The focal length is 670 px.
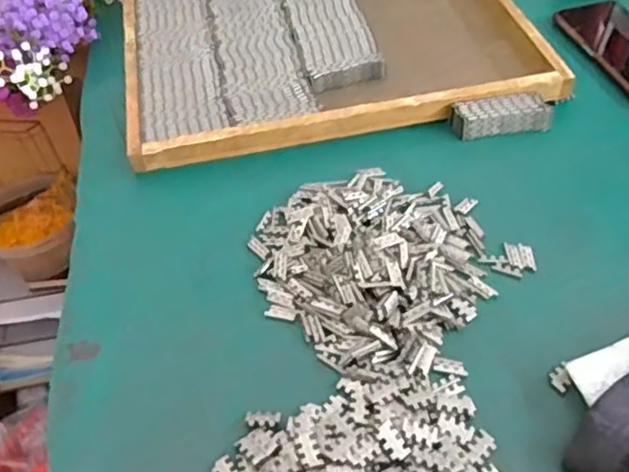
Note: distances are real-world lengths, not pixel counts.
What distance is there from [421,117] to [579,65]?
18.3 cm

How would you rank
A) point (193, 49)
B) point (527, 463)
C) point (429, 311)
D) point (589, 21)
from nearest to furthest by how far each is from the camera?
point (527, 463)
point (429, 311)
point (193, 49)
point (589, 21)

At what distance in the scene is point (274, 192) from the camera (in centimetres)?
55.1

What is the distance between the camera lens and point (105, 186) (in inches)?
22.08

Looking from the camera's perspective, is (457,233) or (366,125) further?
(366,125)

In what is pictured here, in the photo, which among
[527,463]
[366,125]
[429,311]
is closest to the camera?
[527,463]

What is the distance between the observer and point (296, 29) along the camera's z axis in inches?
26.00

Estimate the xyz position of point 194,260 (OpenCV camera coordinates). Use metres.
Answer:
(-0.094, 0.018, 0.515)

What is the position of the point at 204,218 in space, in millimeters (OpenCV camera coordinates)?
(-91, -15, 540)

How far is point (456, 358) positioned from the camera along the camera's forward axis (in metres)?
0.453

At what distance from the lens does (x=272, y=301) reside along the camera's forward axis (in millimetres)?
483

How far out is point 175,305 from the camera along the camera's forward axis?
19.25 inches

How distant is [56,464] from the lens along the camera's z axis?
412 millimetres

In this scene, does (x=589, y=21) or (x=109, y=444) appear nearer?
(x=109, y=444)

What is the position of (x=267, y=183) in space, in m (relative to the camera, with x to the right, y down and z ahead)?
(-0.040, -0.045, 0.560)

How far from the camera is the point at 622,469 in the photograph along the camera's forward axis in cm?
39.2

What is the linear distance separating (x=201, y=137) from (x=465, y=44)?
0.293 meters

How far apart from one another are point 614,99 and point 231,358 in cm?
41.4

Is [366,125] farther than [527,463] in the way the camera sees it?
Yes

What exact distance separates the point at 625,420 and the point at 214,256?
29.2 centimetres

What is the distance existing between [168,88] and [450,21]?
30.6cm

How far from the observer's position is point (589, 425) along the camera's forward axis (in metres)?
0.409

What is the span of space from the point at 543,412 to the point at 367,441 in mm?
114
